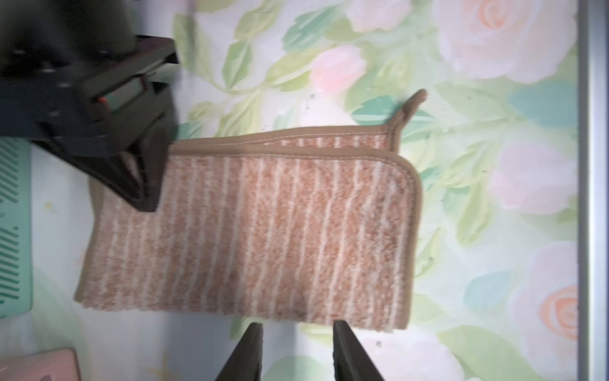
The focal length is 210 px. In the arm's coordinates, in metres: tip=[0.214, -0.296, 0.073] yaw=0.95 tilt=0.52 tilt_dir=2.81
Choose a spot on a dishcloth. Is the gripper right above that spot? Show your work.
Dishcloth: pixel (263, 231)
Spot straight below the gripper: (313, 275)
Error right in the image ≈ -0.037 m
Error up in the image ≈ 0.029 m
Image right, in the arm's axes = (cos(yaw), sin(yaw)) = (cos(0.95), sin(0.95)) = (0.582, 0.813)
Image up, in the arm's axes = (-sin(yaw), cos(yaw)) = (-0.813, 0.582)
Move = error right × image right + error up × image up = -0.037 × (0.582, 0.813) + 0.029 × (-0.813, 0.582) = (-0.045, -0.013) m
New position = tip + move = (0.214, -0.296) + (-0.045, -0.013) = (0.169, -0.309) m
Length of the move = √((-0.045)² + (-0.013)²) = 0.047 m
Lined up (within 0.02 m)? 0.047 ≥ 0.02, so no
